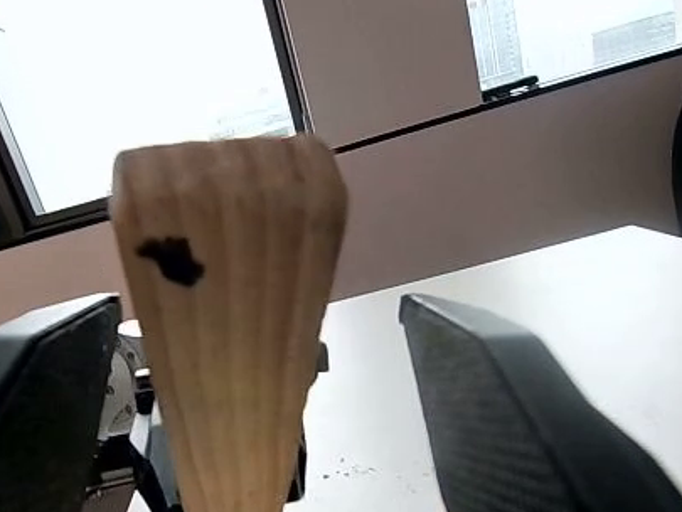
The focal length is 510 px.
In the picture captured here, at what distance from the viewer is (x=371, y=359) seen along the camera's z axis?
0.68 m

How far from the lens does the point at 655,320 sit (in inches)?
24.17

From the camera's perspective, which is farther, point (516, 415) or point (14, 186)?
point (14, 186)

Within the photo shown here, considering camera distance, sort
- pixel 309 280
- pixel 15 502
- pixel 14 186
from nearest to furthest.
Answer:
pixel 15 502 → pixel 309 280 → pixel 14 186

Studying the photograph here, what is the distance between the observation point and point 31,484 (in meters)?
0.06

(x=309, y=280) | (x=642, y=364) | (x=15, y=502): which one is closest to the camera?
(x=15, y=502)

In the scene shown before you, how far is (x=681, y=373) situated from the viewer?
0.51 m

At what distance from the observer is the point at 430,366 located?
9.4 cm

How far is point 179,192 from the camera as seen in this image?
0.233 feet

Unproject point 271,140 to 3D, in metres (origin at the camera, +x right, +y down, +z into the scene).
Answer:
(-0.011, -0.018, 0.078)

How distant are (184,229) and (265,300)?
1.9cm

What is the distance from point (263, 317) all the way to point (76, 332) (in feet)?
0.10

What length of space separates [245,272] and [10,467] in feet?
0.14

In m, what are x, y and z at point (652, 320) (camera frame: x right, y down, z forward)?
(0.342, 0.073, 0.616)

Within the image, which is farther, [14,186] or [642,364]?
[14,186]

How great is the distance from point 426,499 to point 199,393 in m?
0.38

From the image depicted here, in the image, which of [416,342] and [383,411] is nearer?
[416,342]

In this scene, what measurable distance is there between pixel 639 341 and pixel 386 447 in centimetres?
29.6

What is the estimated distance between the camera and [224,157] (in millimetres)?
74

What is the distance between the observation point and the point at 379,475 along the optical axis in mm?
454

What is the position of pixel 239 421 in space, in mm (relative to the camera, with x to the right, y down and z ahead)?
(-21, 34, 102)

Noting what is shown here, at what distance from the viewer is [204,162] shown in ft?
0.24

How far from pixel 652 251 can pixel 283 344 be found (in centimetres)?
83.9
